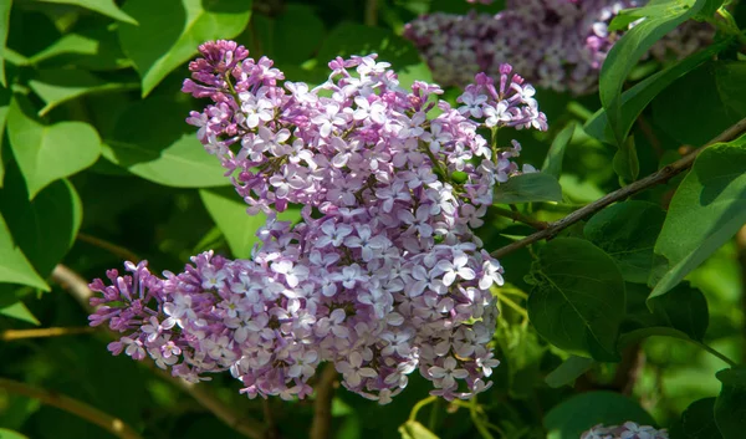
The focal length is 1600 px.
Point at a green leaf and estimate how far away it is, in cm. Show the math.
Location: (647, 93)
Edge pixels: (589, 134), (731, 39)
Span in the image = √((731 - 589)² + (134 - 39)²) = 171 px
Real span ≈ 5.8 cm
Distance = focal length · real span / span in the image = 1600 · 5.8 / 171 = 54.3 cm
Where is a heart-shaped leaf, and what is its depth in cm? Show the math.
Location: (162, 147)
Edge pixels: (117, 121), (229, 183)
Span in the image = √((229 - 117)² + (183 - 121)²) = 128 px
Real span ≈ 5.5 cm
Distance = focal length · real span / span in the image = 1600 · 5.5 / 128 = 68.8 cm
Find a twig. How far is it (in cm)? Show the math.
Location: (110, 248)
Edge pixels: (77, 235), (139, 259)
Span in the image = √((139 - 77)² + (259 - 235)²) = 66 px
Real span ≈ 3.1 cm
Distance = focal length · real span / span in the image = 1600 · 3.1 / 66 = 75.2 cm
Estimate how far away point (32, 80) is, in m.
0.684
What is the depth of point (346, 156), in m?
0.488
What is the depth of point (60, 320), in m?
0.824
